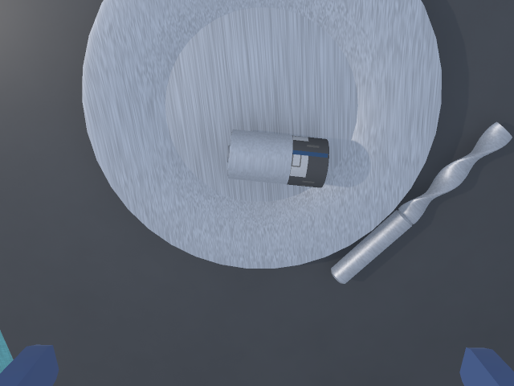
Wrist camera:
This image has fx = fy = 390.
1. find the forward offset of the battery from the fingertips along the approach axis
4.4 inches
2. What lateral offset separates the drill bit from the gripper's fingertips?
right by 3.6 inches
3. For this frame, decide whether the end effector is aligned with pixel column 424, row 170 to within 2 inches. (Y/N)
N
